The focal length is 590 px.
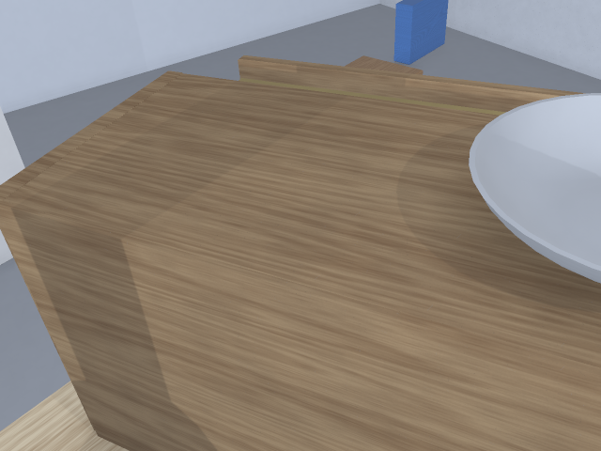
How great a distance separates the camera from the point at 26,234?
37.3 cm

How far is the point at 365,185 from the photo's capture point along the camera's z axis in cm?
35.7

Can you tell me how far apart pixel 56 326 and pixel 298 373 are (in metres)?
0.21

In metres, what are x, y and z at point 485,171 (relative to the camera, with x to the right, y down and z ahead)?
(0.097, -0.028, 0.315)

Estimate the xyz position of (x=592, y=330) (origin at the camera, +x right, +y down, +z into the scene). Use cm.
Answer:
(12.5, 4.5, 25.9)

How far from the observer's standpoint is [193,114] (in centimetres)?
44.9

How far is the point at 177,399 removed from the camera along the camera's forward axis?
41.5 cm

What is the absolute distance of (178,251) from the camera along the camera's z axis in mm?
318

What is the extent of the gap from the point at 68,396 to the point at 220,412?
0.24 metres

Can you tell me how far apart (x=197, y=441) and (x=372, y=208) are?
232 millimetres

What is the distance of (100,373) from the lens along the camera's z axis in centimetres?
44.6

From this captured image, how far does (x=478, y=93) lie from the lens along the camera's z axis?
497mm

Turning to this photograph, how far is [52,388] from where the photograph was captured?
64.62 inches

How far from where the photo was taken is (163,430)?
1.497 ft

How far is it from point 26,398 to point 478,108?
1.55 m

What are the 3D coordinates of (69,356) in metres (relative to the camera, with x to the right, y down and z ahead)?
(-0.180, 0.102, 0.453)

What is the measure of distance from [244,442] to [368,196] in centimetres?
19.4
